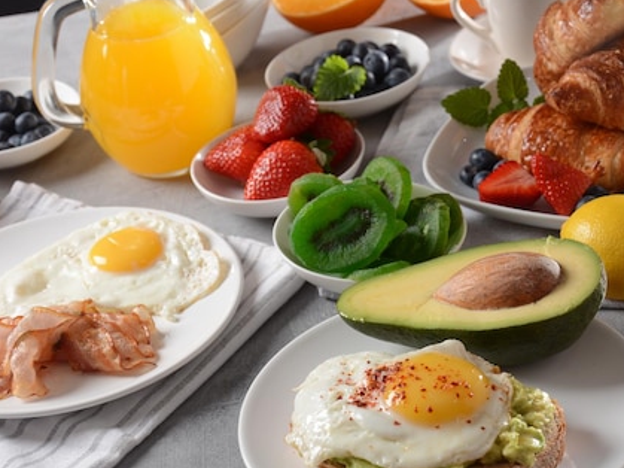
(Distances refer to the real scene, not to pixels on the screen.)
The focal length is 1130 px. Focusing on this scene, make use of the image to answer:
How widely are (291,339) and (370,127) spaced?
74 cm

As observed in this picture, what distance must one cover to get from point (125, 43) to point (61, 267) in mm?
450

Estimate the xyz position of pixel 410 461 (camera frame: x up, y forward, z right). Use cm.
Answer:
(-25, 126, 11)

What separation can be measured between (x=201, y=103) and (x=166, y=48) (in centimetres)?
13

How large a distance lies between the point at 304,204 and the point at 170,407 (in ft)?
1.36

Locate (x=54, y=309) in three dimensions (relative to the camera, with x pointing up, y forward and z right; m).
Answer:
(-0.11, 1.70, -0.39)

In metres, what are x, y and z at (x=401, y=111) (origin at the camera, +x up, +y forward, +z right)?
(0.26, 2.35, 0.19)

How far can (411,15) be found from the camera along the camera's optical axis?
2.79m

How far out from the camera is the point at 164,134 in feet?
7.16

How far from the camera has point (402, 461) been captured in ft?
4.13

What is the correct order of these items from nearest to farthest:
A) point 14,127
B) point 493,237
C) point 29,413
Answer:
point 29,413 → point 493,237 → point 14,127

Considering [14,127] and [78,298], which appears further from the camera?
[14,127]

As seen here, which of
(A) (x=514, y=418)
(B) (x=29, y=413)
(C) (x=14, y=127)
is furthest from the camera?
(C) (x=14, y=127)

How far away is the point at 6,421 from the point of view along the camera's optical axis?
5.33ft

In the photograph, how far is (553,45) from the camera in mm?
2019

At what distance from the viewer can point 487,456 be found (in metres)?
1.26

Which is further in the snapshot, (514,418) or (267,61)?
(267,61)

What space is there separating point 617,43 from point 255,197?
70cm

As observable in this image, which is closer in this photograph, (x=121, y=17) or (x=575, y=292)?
(x=575, y=292)

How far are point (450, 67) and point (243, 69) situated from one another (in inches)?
19.6

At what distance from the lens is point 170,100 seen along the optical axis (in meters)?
2.15

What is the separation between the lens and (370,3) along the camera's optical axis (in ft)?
8.66

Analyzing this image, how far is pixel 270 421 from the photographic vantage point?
1453mm
